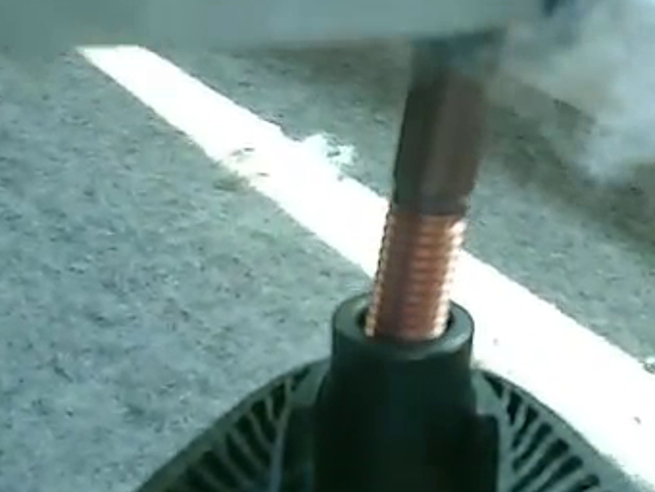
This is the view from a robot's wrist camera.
<question>Give the depth of the black sleeve seen at [390, 433] relative to the camera.
(a) 0.11 m (b) 0.06 m</question>
<answer>a</answer>
<question>Give the depth of pixel [150, 258] relative to the camera.
(a) 0.61 m (b) 0.33 m (c) 0.18 m</question>
<answer>b</answer>
<question>Give the depth of pixel [415, 270] relative to the camera.
(a) 0.06 m (b) 0.04 m (c) 0.10 m (d) 0.16 m</question>
<answer>c</answer>
<question>Give the depth of pixel [0, 373] relative to the camera.
(a) 0.13 m (b) 0.28 m (c) 0.03 m (d) 0.06 m</question>
<answer>b</answer>
<question>Give the depth of pixel [231, 291] relative to the camera.
(a) 0.23 m (b) 0.32 m</question>
<answer>b</answer>
<question>Give the depth of pixel [39, 273] relative to the camera.
(a) 0.32 m (b) 0.19 m</question>
<answer>a</answer>
